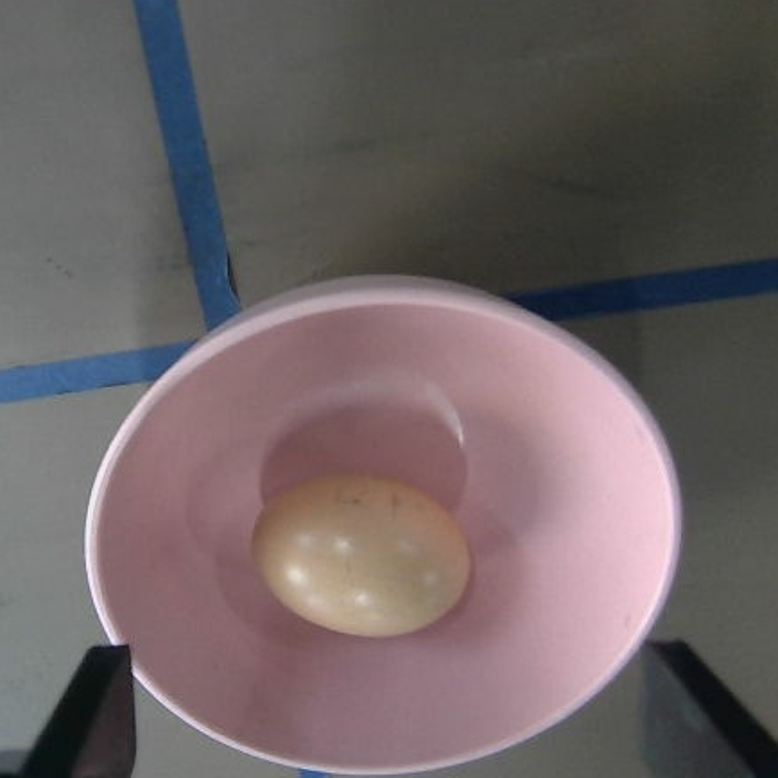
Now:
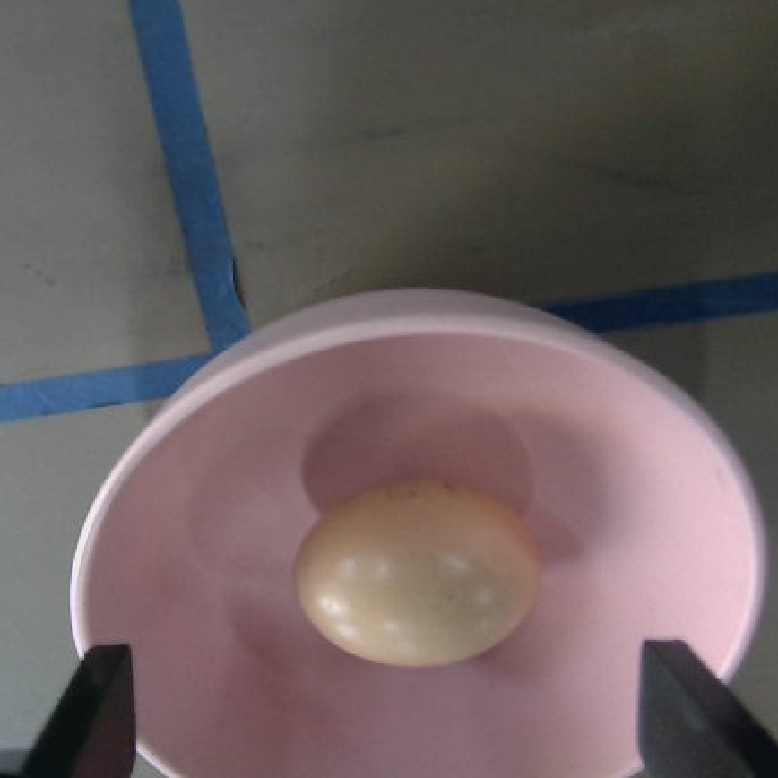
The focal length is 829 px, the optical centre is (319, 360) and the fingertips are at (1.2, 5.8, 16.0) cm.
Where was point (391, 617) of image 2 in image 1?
[350, 590]
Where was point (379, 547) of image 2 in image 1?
[337, 521]
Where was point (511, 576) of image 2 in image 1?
[455, 551]
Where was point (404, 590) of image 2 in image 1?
[359, 566]
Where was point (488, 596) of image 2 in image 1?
[433, 573]
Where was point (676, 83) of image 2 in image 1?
[606, 105]
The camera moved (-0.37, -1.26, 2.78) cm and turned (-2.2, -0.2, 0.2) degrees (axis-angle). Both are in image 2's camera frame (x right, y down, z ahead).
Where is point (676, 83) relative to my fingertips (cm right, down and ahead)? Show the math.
In image 1: (606, 105)
Lens distortion: small
Corrected for the turn = (606, 105) rotated by (2.2, 0.2, -0.2) degrees = (612, 68)
Shift in x = 612 − 676 = -64 px
Pixels from centre = 612 − 319 = 293 px
Depth = (focal length × move right − pixels from centre × move ahead) / shift = (829 × (-0.37) − 293 × 2.78) / (-64) = (-306.73 − 814.54) / (-64) = -1121.27 / (-64) = 17.5 cm
Right of the camera = (x − centre x) × depth / focal length = (676 − 319) × 17.5 / 829 = 7.5 cm
Down from the camera = (y − centre y) × depth / focal length = (83 − 360) × 17.5 / 829 = -5.8 cm
From the fingertips = (right, down, depth) − fingertips = (7.5, -5.8, 17.5) − (1.2, 5.8, 16.0) = (6.3, -11.6, 1.5) cm
If I closed now, would that point be between the fingertips? no
